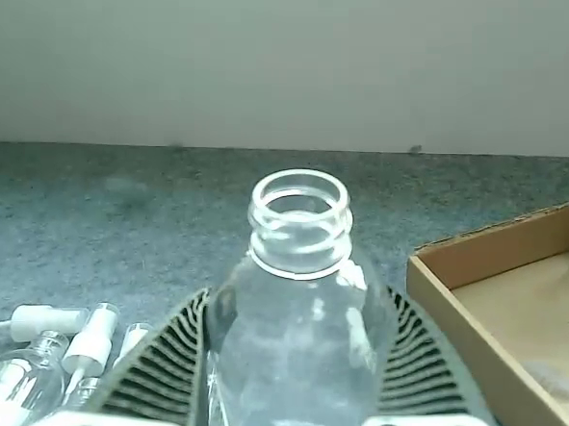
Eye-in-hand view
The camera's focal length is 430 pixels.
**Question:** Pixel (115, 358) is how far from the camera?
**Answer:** I'd estimate 0.267 meters.

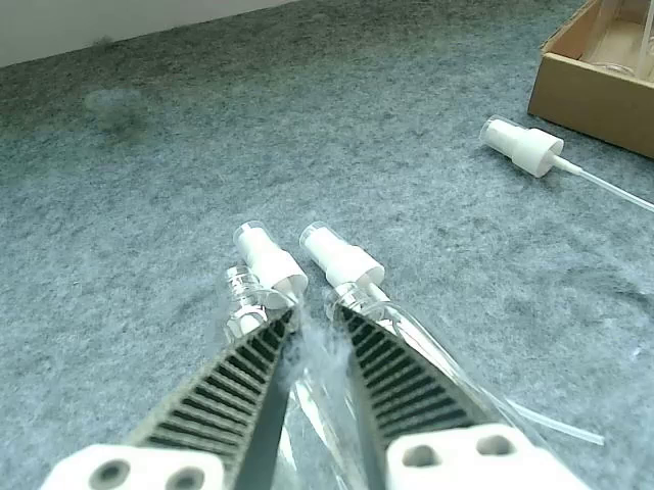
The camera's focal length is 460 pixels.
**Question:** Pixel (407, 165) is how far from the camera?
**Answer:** I'd estimate 0.275 meters.

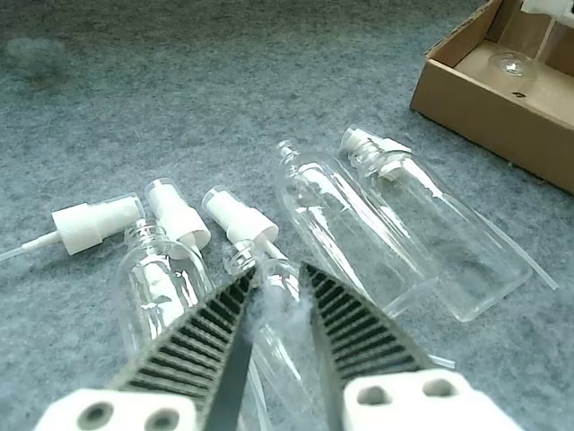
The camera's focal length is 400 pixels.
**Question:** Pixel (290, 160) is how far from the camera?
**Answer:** I'd estimate 0.244 meters.

